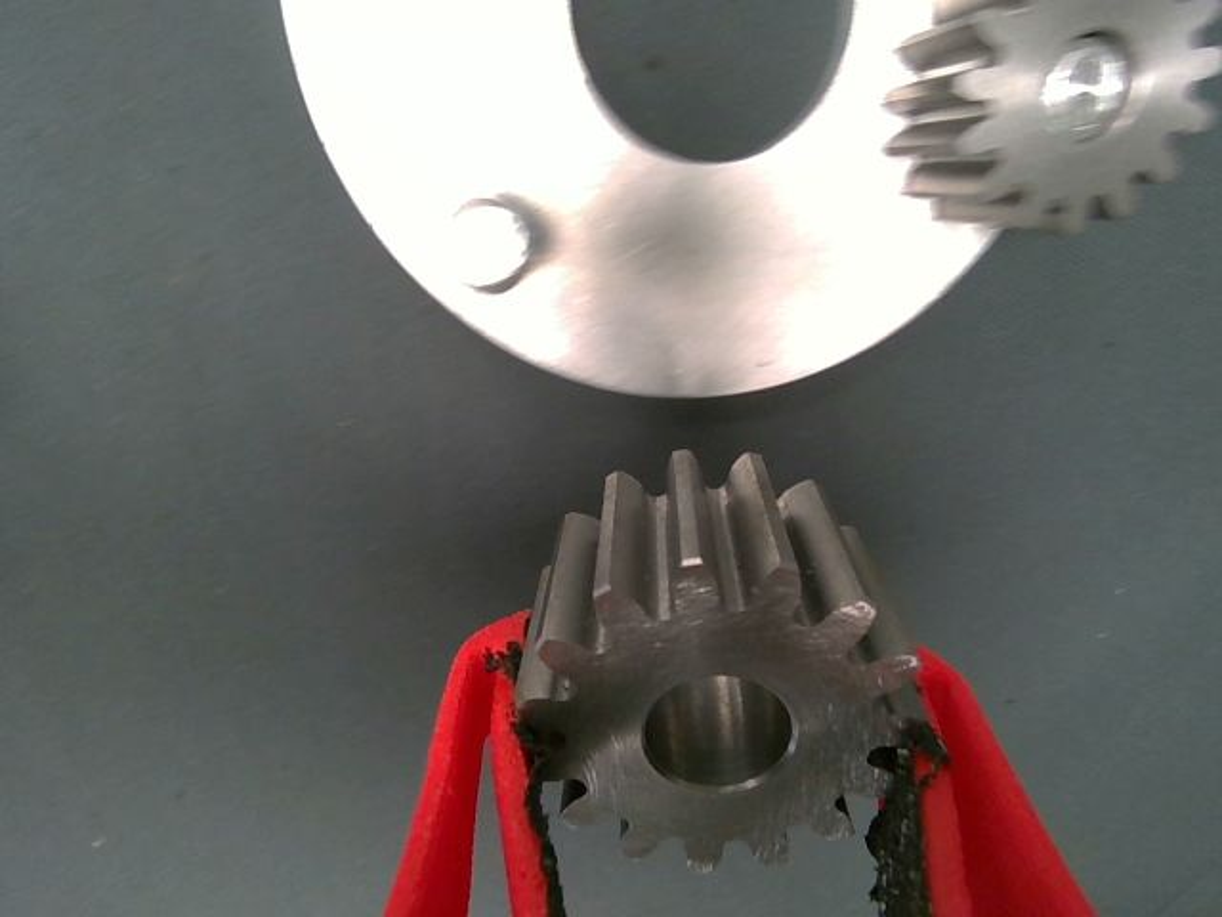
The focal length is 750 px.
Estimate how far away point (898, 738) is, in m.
0.08
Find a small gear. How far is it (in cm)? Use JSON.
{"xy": [676, 677], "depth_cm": 7.5}
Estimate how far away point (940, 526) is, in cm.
17.9
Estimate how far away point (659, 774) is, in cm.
8.0
